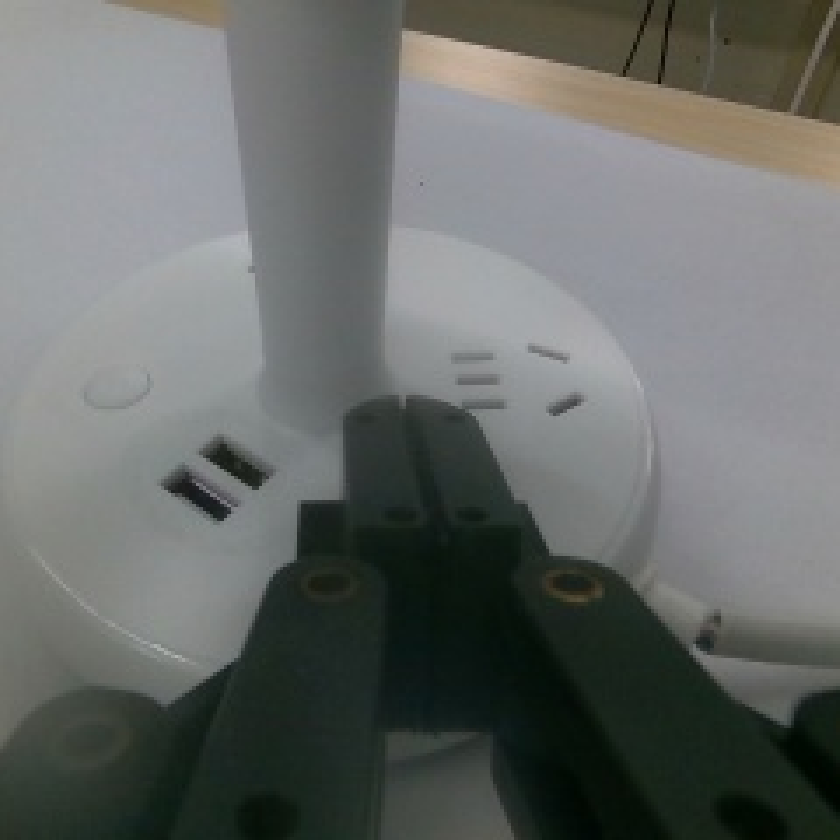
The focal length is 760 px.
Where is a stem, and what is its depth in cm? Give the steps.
Location: (309, 194)
Edge pixels: (246, 215), (390, 215)
Size in the image = 390 − 246 = 144 px
Actual size ≈ 2.0 cm
Depth = focal length × actual size ÷ size in the image = 760 × 2.0 ÷ 144 = 10.6 cm
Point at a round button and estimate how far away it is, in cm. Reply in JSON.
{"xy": [117, 390], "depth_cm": 13.7}
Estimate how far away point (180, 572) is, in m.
0.110
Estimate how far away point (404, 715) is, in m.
0.081
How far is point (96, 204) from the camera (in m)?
0.242
